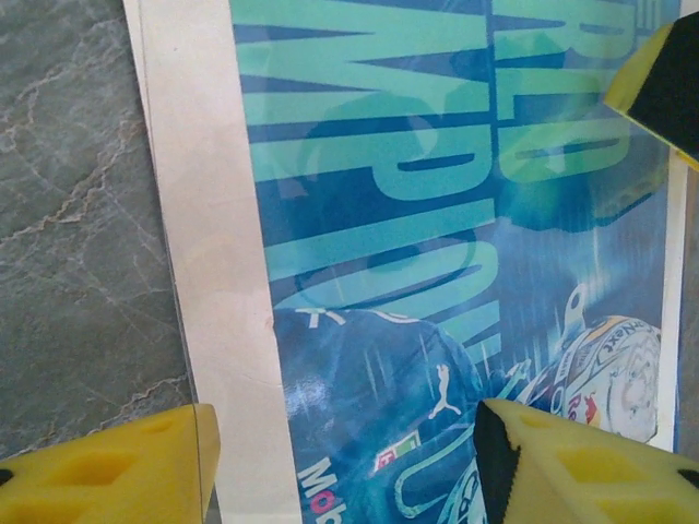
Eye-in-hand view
pixel [429, 255] vs the mat at [212, 273] nearer:
the mat at [212, 273]
viewer distance to pixel [73, 433]:
0.107 meters
estimated depth of pixel [116, 321]:
0.109 meters
